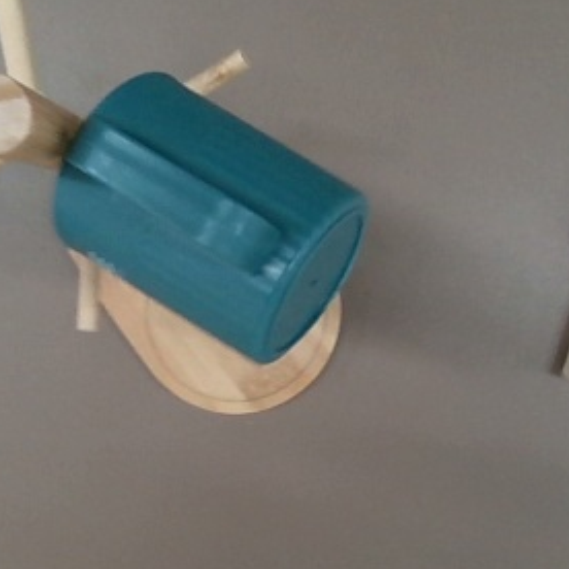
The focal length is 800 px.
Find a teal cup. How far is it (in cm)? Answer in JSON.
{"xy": [219, 221], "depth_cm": 26.5}
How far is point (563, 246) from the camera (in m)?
0.540
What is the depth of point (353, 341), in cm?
54.6
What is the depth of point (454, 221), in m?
0.536
